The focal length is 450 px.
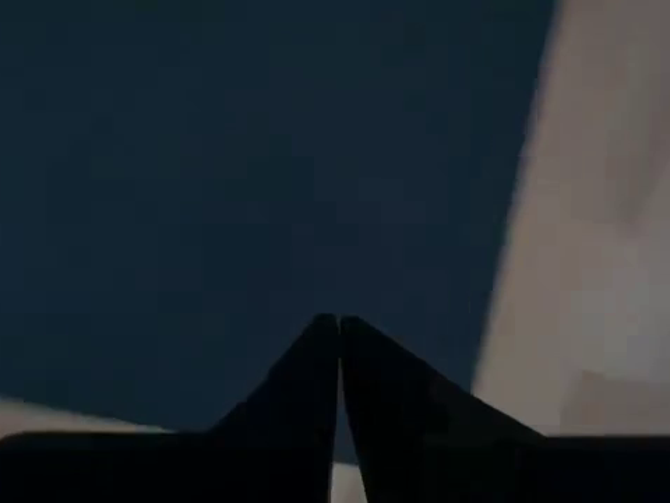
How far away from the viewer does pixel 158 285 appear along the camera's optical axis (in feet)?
0.559

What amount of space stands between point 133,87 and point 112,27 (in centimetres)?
2.2

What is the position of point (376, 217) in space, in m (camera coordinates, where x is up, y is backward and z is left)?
(0.014, -0.186, -0.016)

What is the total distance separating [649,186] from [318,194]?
152 millimetres

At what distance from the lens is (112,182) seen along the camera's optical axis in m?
0.161

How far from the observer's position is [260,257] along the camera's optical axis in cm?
17.7

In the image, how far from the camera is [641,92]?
0.208 m

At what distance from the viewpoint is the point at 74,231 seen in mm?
161

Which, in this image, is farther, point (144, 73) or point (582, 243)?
point (582, 243)

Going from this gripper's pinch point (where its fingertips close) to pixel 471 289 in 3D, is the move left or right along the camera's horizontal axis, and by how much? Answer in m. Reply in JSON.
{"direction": "right", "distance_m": 0.058}

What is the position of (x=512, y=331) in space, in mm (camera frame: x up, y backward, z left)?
(-36, -209, -79)

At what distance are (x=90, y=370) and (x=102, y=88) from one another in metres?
0.107

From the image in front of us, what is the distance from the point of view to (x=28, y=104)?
15.1 centimetres

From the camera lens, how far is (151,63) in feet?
0.522

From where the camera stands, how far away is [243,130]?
0.170 metres

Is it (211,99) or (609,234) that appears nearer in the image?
(211,99)

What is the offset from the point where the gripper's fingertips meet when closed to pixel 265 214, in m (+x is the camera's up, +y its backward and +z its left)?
(0.035, -0.066, 0.028)

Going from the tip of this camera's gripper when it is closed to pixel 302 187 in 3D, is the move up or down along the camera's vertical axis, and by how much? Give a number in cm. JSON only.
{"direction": "up", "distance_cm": 4.5}

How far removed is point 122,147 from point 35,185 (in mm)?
34

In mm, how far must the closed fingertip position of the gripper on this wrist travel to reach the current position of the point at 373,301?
82

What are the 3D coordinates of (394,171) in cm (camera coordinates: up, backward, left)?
(3.2, -18.5, -2.3)

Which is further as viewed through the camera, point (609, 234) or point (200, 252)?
point (609, 234)

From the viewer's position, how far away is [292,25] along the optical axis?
0.169 metres

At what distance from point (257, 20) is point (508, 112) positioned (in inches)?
4.25

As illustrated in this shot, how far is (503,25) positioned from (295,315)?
0.472ft
